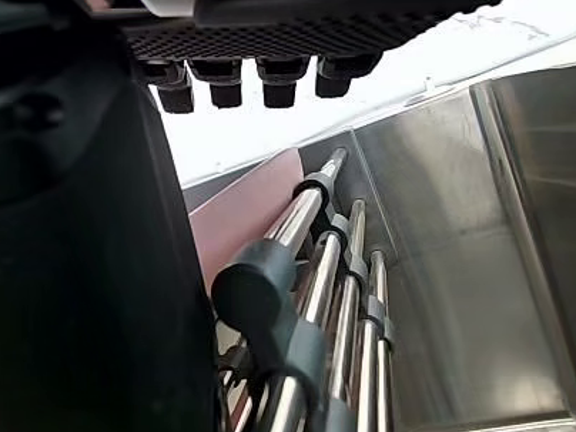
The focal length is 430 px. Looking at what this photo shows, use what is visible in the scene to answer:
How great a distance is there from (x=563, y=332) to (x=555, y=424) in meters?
0.054

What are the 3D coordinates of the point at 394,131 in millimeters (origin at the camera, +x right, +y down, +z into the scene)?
(54, -44, 225)

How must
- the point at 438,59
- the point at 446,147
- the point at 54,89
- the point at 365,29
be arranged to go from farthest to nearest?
1. the point at 438,59
2. the point at 446,147
3. the point at 365,29
4. the point at 54,89

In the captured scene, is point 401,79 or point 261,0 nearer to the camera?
point 261,0

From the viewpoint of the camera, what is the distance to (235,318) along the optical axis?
0.068 meters

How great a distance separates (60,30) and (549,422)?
285 mm

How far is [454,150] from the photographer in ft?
0.720

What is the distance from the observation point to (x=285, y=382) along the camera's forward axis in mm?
69

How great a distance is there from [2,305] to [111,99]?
0.083 feet

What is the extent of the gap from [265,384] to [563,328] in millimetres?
207

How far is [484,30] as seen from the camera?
34.7cm

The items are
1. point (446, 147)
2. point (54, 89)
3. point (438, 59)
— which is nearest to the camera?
point (54, 89)

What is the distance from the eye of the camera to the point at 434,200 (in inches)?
8.92

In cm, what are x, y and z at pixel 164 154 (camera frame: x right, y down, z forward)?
(-1.8, -0.9, 6.0)

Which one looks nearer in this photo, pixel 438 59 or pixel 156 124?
pixel 156 124

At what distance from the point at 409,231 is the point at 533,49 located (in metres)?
0.220

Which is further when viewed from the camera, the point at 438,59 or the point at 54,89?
the point at 438,59

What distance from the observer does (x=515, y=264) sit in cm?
22.4

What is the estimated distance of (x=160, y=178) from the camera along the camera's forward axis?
0.056m

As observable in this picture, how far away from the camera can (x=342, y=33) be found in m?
0.067

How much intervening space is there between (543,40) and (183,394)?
38.9 cm

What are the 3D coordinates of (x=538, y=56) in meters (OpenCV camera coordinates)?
(0.193, -0.125, 0.344)

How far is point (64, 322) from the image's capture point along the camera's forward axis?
4.5 cm
